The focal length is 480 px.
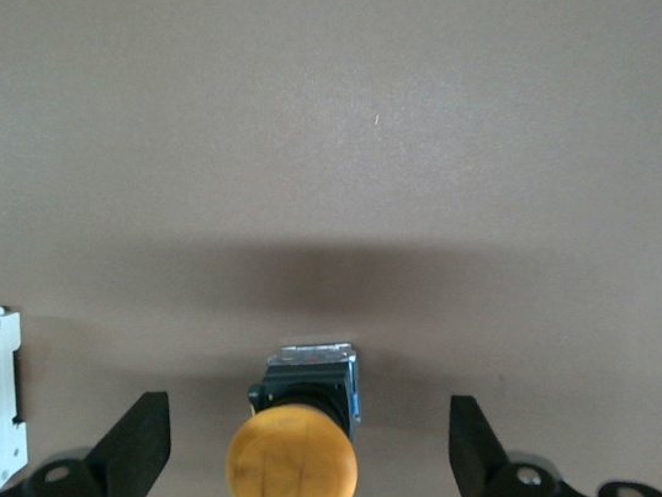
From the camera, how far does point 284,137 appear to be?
206 millimetres

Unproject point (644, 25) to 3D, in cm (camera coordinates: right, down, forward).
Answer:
(13.0, -9.3, 19.0)

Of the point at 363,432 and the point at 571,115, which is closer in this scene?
the point at 571,115

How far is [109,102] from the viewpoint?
0.210 meters

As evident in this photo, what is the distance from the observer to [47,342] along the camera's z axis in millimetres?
225

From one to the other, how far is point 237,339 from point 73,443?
95 mm

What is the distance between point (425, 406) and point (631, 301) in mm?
101

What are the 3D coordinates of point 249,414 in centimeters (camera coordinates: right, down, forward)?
(-3.7, 7.6, 22.1)

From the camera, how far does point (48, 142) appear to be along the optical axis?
0.703 ft

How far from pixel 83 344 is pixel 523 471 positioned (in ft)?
0.644

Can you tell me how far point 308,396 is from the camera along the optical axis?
0.169 m

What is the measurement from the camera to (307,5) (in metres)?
0.199

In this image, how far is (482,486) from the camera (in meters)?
0.114

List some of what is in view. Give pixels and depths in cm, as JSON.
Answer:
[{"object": "yellow button", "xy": [292, 469], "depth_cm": 14.0}]

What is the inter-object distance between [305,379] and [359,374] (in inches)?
1.53

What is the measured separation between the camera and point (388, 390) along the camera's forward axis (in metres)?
0.215

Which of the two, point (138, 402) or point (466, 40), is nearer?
point (138, 402)
